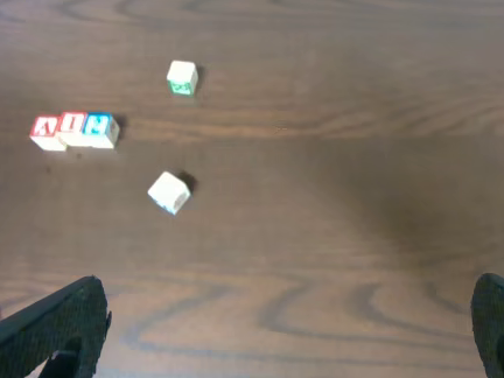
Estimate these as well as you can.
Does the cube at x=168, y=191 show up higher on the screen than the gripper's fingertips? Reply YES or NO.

YES

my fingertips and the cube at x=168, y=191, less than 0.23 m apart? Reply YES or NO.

NO

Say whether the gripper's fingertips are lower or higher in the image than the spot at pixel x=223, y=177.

lower

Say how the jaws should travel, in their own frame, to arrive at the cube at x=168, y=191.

0.127 m left; 0.125 m down; 0.291 m forward

